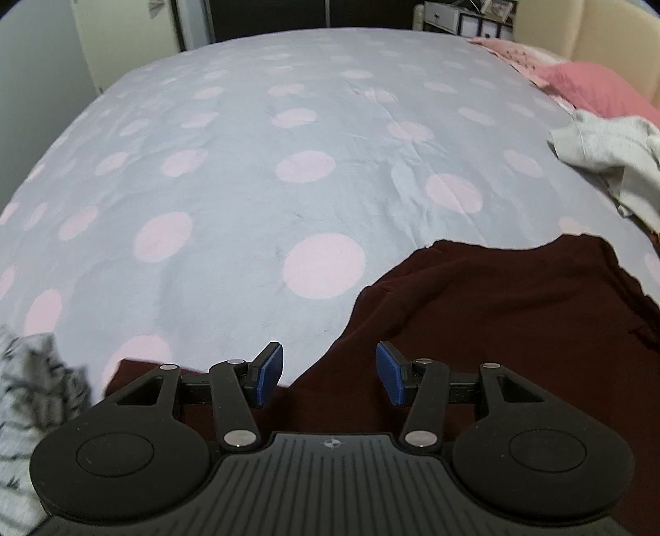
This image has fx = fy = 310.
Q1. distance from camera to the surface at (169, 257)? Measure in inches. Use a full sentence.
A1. In camera coordinates, the surface at (169, 257) has a depth of 10.7 in.

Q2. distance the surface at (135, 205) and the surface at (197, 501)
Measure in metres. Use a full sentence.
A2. The direct distance between the surface at (135, 205) and the surface at (197, 501) works out to 0.384 m.

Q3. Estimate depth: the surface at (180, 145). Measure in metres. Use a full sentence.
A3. The surface at (180, 145) has a depth from the camera of 0.401 m.

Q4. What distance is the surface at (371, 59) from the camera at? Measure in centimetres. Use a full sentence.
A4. The z-distance from the camera to the surface at (371, 59) is 64.5 cm.

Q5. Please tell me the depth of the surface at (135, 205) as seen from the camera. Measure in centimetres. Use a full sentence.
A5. In this image, the depth of the surface at (135, 205) is roughly 32.3 cm.

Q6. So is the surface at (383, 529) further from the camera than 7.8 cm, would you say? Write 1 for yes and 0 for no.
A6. 0

